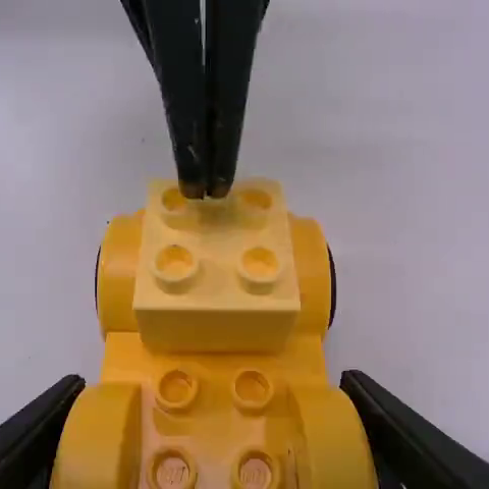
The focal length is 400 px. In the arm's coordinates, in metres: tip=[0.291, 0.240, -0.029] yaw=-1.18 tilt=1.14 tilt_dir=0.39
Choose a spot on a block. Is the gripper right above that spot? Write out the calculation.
Block: pixel (217, 280)
Where the gripper would land: (215, 395)
Gap right in the image: about 0.001 m
Gap up in the image: about 0.013 m
Image right, in the arm's axes = (cos(yaw), sin(yaw)) = (cos(-1.18), sin(-1.18)) = (0.381, -0.925)
Image up, in the arm's axes = (-sin(yaw), cos(yaw)) = (0.925, 0.381)
Move = gap right * image right + gap up * image up = 0.001 * (0.381, -0.925) + 0.013 * (0.925, 0.381) = (0.012, 0.004) m
Target = tip + move = (0.291, 0.240) + (0.012, 0.004) = (0.303, 0.244) m
Distance to move = sqrt(0.012^2 + 0.004^2) = 0.013 m
Lined up (within 0.02 m)? 0.013 < 0.02, so yes
